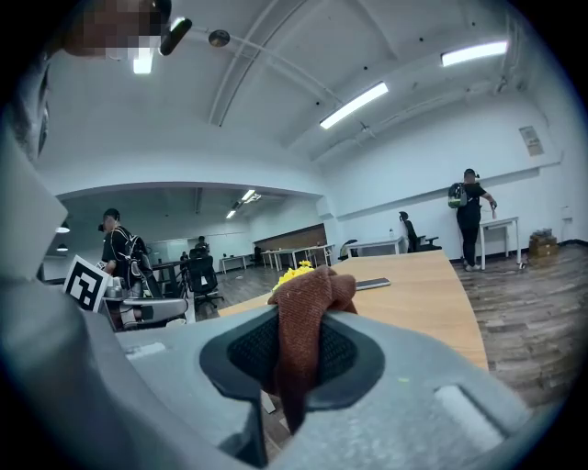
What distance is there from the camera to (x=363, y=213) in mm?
3239

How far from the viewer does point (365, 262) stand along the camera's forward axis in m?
1.036

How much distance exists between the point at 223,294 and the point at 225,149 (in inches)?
127.82

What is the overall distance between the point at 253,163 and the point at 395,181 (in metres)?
2.961

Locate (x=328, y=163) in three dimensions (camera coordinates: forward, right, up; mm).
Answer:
(3635, 919, 2033)

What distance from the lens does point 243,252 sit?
19.799ft

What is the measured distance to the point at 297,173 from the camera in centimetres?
317.0

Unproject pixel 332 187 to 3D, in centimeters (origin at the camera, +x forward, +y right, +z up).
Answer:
(369.0, 100.5, 132.7)

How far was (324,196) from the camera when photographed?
3.708 m

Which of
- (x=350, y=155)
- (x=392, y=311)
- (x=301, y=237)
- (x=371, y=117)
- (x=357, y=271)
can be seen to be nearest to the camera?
(x=392, y=311)

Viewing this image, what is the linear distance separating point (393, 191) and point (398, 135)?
127.0 centimetres

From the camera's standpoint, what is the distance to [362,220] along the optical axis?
3280mm

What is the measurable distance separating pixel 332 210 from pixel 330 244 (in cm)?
93.4

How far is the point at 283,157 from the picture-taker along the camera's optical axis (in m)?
2.959

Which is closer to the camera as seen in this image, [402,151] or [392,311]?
[392,311]

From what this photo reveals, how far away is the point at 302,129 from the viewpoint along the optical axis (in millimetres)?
2571

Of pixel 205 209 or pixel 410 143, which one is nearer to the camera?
pixel 410 143
